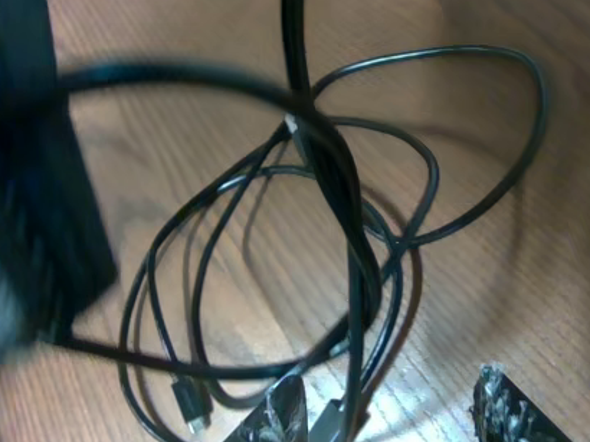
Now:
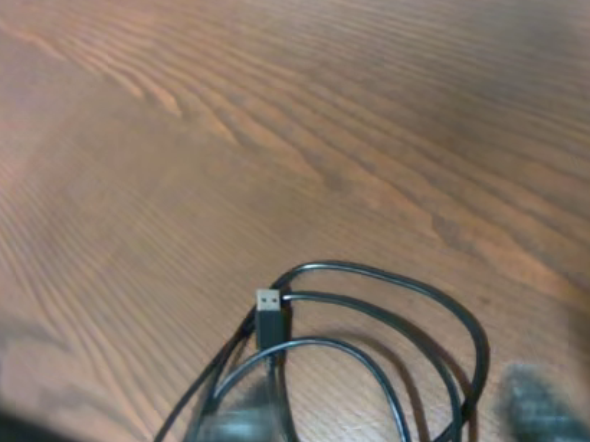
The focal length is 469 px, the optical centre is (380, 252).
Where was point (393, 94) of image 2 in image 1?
out of view
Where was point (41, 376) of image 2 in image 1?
[119, 186]
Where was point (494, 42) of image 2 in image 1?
out of view
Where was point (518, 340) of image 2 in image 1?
out of view
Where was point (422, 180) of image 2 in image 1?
[568, 20]
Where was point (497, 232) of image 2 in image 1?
out of view
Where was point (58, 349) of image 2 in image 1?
[137, 162]
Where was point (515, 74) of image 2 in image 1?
out of view
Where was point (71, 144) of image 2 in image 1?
out of view
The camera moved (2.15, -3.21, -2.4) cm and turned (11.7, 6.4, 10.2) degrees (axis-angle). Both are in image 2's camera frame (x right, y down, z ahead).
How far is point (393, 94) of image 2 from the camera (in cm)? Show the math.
In image 1: out of view, so can't triangulate
Depth by eye ≈ 29.8 cm
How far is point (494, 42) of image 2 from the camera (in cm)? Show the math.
In image 1: out of view, so can't triangulate
Depth by eye ≈ 28.6 cm
